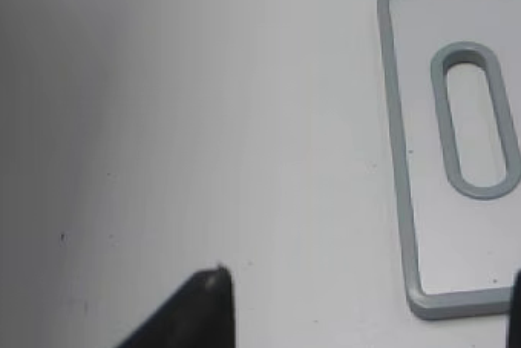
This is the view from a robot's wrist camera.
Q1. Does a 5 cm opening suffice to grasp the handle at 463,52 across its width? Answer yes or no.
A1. Yes

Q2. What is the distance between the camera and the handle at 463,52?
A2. 44.2 cm

